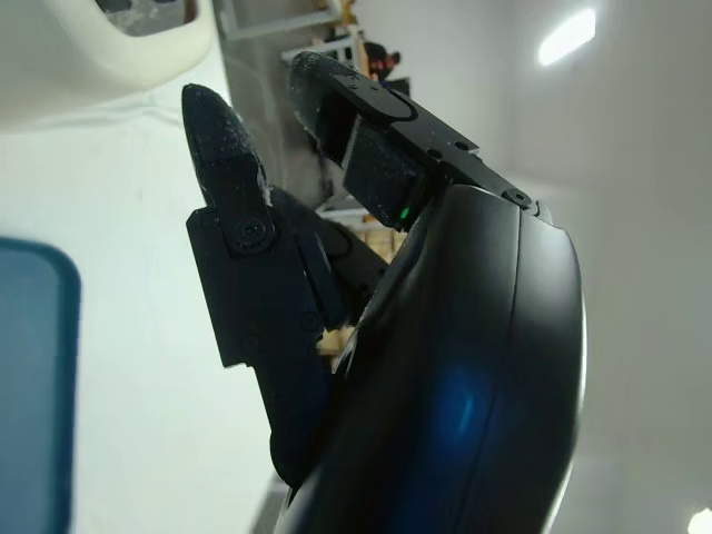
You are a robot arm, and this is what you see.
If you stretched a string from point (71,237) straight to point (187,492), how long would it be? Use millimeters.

Approximately 317 mm

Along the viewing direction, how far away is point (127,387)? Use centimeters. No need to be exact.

Approximately 31 cm

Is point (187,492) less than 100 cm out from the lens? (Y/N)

Y

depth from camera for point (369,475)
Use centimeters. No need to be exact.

Approximately 5 cm

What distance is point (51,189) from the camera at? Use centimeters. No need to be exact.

Approximately 25 cm

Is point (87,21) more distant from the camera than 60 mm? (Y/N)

Y

